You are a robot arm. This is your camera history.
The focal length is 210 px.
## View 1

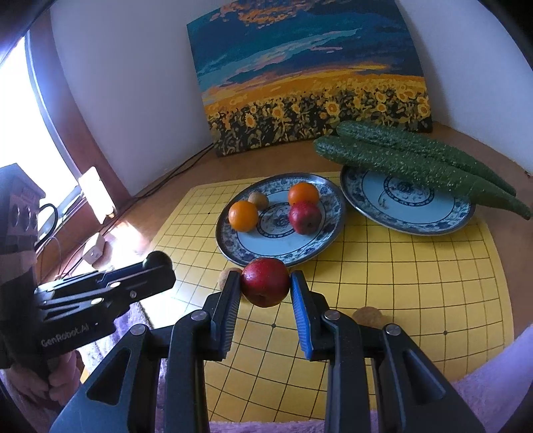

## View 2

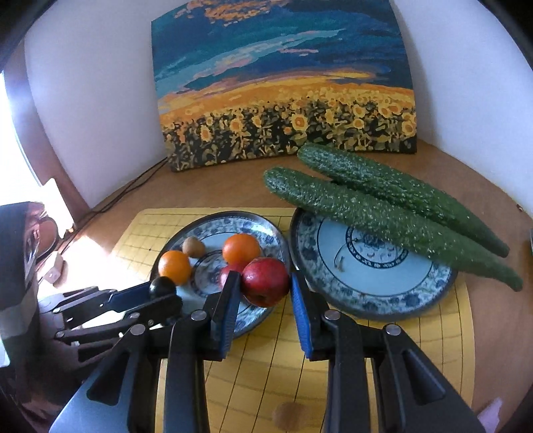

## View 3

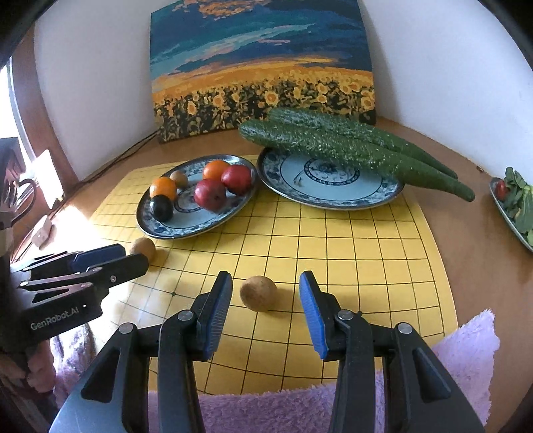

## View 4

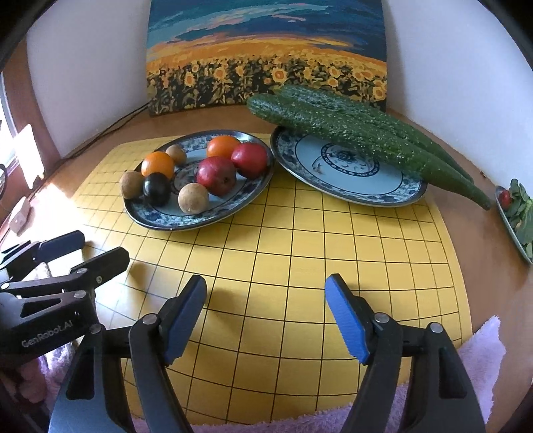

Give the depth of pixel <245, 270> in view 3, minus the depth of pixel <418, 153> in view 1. -2.7 centimeters
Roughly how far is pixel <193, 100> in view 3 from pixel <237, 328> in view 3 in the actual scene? approximately 43.4 centimeters
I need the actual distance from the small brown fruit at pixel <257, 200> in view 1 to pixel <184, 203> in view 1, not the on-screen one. approximately 17.3 centimeters
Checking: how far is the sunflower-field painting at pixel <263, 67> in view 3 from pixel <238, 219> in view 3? approximately 33.3 centimeters
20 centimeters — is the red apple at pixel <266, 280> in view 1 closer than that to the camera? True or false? true
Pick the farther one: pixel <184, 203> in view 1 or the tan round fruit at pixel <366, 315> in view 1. pixel <184, 203> in view 1
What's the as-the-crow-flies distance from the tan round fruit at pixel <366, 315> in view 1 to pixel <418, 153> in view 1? approximately 19.8 centimeters
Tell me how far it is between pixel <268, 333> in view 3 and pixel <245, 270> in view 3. approximately 5.4 centimeters
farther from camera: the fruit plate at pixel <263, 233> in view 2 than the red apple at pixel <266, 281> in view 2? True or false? true
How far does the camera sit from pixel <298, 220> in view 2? approximately 20.3 centimeters
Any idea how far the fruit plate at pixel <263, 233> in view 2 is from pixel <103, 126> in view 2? approximately 47.7 centimeters
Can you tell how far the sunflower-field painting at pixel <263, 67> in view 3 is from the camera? approximately 32.2 centimeters
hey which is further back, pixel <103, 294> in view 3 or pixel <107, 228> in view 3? pixel <107, 228> in view 3
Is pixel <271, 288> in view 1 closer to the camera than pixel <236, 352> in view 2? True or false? true
